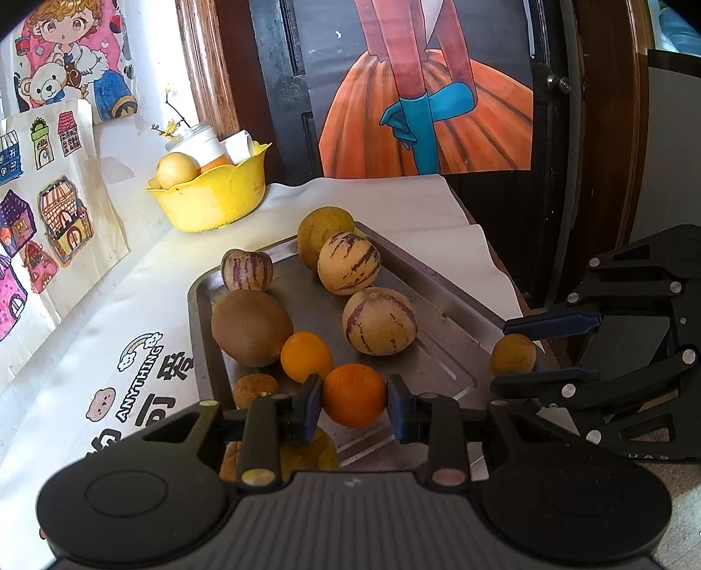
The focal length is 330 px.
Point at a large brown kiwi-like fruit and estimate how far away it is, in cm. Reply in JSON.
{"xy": [251, 326], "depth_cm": 20.7}
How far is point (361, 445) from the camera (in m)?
0.170
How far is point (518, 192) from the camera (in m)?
0.826
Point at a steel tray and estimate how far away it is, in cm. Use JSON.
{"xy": [442, 302], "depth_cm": 24.6}
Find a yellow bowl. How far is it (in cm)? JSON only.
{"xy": [214, 200], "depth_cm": 40.8}
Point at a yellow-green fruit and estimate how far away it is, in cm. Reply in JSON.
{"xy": [325, 230], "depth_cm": 29.4}
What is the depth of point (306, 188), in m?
0.544
